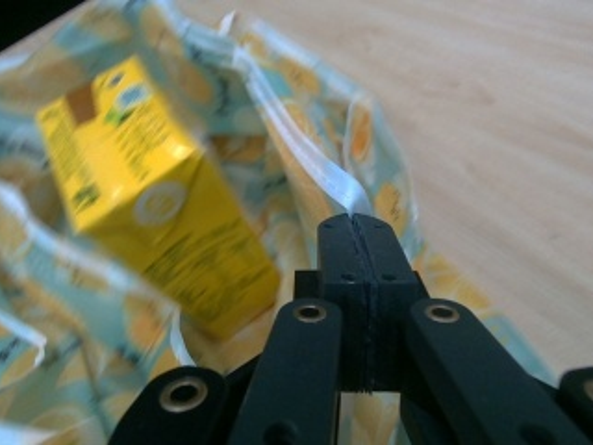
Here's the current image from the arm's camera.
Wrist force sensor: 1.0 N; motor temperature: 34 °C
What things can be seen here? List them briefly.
A yellow carton, patterned fabric with white trim, a wood-look surface, a black gripper

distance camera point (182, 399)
About 2.3in

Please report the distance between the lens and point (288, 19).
About 13.0in

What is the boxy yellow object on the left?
A drink carton

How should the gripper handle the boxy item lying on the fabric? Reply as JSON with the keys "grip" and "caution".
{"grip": "close gently on two opposite sides", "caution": "avoid squeezing hard, and keep the fabric out of the jaws"}

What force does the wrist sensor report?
The wrist sensor reports a force of 1.0 N.

